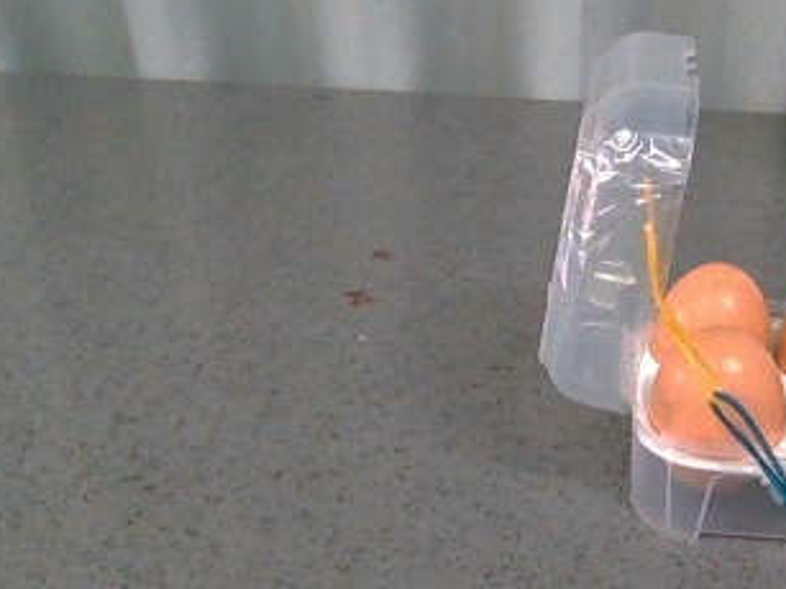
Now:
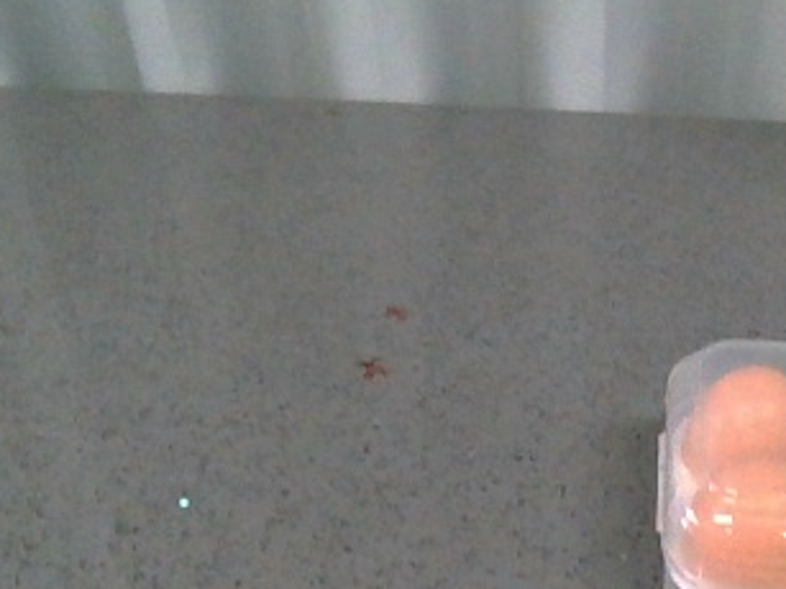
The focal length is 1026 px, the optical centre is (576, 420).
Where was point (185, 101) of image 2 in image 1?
[179, 86]
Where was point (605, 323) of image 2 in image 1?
hidden
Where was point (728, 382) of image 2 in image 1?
[690, 277]
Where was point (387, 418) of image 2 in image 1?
[372, 337]
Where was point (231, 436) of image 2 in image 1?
[224, 349]
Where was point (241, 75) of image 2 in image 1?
[233, 64]
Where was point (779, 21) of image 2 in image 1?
[745, 15]
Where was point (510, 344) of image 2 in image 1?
[489, 281]
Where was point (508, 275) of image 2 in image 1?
[487, 227]
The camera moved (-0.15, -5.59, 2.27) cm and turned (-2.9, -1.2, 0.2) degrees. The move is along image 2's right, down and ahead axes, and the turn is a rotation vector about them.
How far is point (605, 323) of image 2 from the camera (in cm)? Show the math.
Same point in image 1: hidden, so can't triangulate
Depth by eye ~ 47.8 cm
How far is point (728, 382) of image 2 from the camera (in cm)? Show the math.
Same point in image 1: (690, 277)
Lens distortion: small
Without the rotation = (690, 277) rotated by (2.9, 1.2, -0.2) degrees = (712, 223)
Disparity in y = 223 - 382 = -159 px
Pixels from centre = 223 - 420 = -197 px
Depth = (focal length * move down - pixels from centre * move ahead) / disparity = (1026 * (-5.59) - (-197) * 2.27) / (-159) = (-5735.34 - (-447.19)) / (-159) = -5288.15 / (-159) = 33.3 cm
